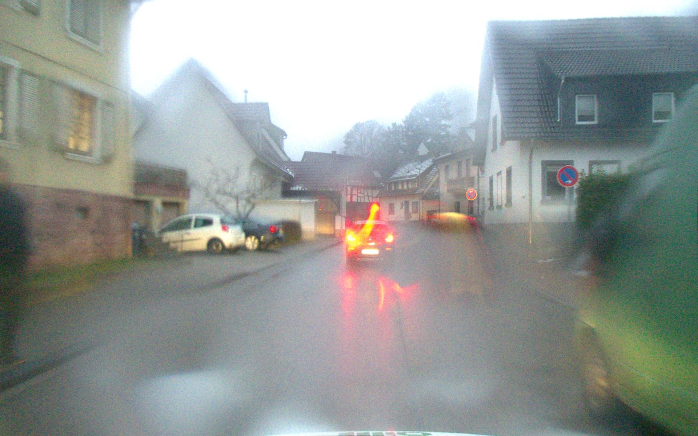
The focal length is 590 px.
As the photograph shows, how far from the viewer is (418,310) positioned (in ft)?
32.1

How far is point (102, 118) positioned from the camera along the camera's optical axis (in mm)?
15396

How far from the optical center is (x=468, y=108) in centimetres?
3282

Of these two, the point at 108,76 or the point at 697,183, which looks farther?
the point at 108,76

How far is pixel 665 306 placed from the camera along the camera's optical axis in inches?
141

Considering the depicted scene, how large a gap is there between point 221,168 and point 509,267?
19.7 meters

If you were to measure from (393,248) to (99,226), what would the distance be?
8.62 metres

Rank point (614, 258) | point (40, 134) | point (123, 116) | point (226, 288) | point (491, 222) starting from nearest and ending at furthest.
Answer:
point (614, 258) < point (226, 288) < point (40, 134) < point (123, 116) < point (491, 222)

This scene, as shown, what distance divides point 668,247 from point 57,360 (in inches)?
227

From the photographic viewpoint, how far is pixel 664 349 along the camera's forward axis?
3.62m

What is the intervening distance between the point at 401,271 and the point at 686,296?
49.3 feet

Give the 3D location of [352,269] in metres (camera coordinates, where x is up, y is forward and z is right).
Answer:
(-1.65, 18.58, -0.06)

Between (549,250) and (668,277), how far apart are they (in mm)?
19483

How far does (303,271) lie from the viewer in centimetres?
1684

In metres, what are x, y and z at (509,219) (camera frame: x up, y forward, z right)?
(-0.21, 26.17, 6.88)

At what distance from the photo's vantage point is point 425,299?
11206mm

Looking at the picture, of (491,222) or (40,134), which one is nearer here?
(40,134)

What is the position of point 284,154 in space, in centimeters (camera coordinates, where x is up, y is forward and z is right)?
(492, 5081, -610)

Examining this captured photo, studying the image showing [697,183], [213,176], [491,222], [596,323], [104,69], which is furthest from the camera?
[213,176]

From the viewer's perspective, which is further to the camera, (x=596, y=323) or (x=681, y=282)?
(x=596, y=323)

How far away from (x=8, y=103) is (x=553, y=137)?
18.3 m

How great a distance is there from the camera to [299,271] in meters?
16.5

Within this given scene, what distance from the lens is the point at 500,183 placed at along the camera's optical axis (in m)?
28.2
